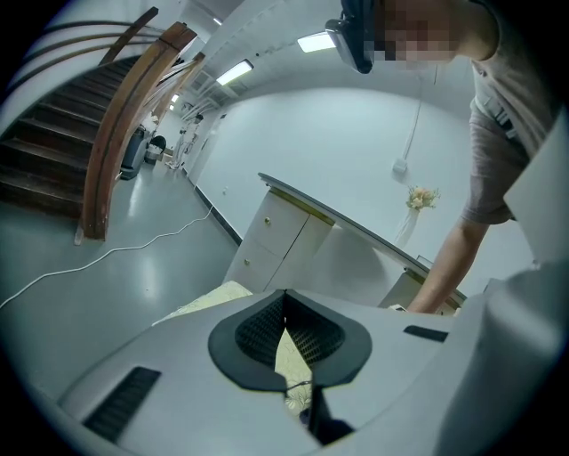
Comparing how far point (x=267, y=230) and point (x=205, y=148) are from the camera, the nearer is point (x=267, y=230).
Seen from the camera, point (x=178, y=166) lies at a depth of 320 centimetres.
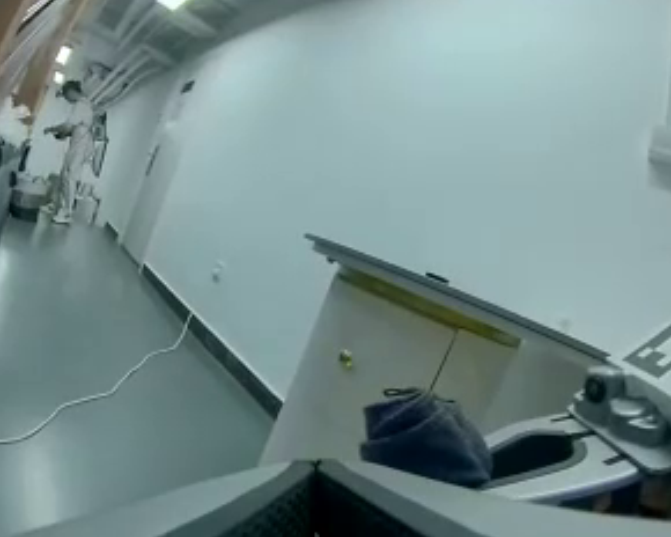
Comparing how far point (x=79, y=283) and point (x=31, y=466) are from the camera, the nearer is point (x=31, y=466).
Seen from the camera, point (x=413, y=186) lies at a depth of 121 centimetres.
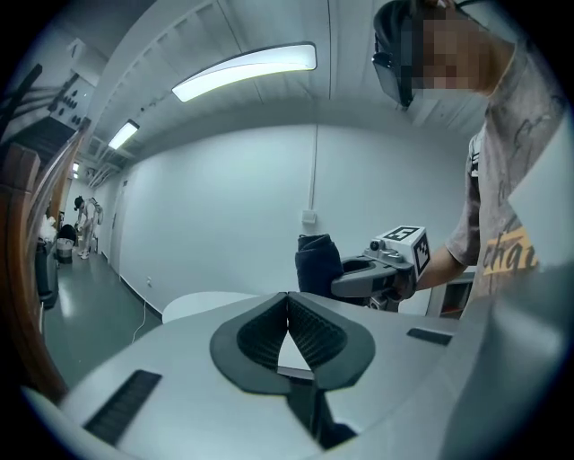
Comparing how far point (x=336, y=297) and point (x=252, y=164) are from the camera, the nearer is point (x=336, y=297).
Seen from the camera, point (x=183, y=148) lies at a depth of 132 centimetres.
